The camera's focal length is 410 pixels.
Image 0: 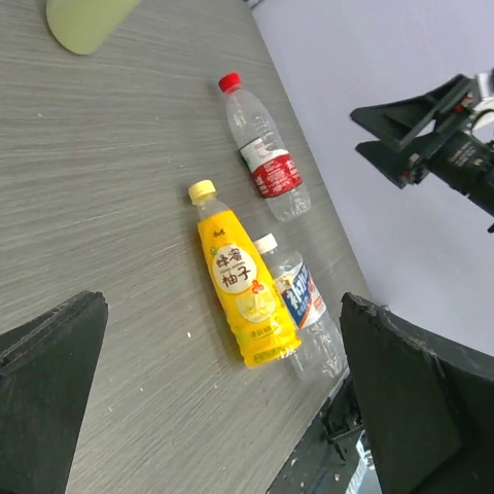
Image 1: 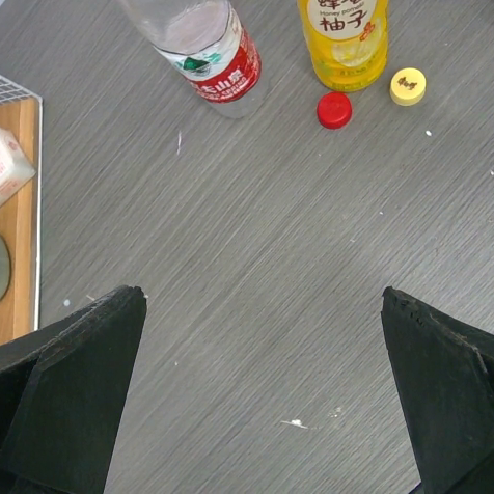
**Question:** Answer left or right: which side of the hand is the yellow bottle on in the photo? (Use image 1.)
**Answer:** Right.

